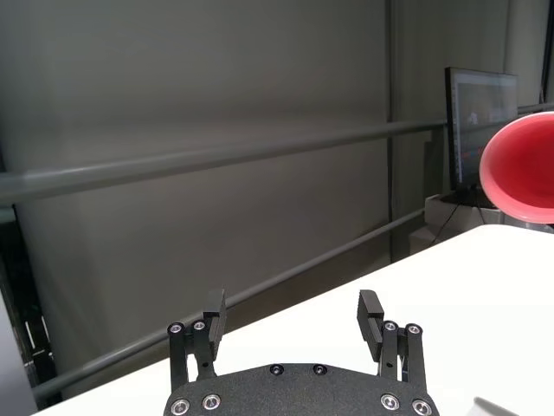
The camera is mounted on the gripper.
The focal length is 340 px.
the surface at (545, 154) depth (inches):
9.0
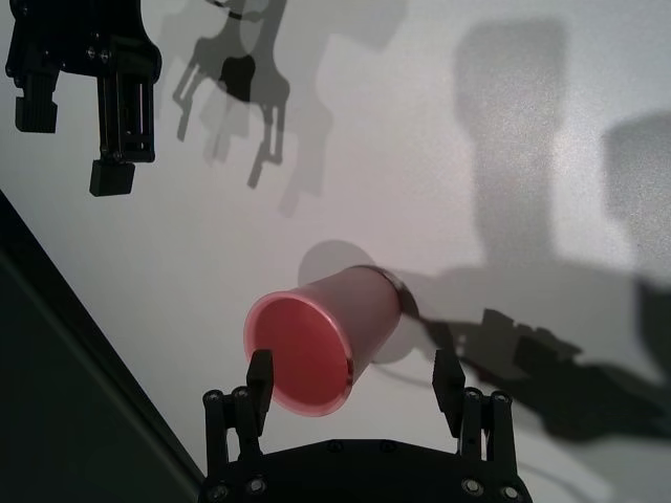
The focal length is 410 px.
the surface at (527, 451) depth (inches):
9.5
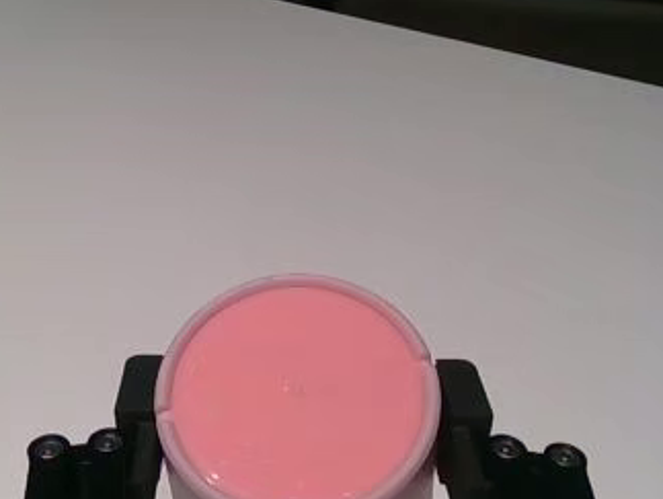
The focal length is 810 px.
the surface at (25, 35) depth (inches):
18.6
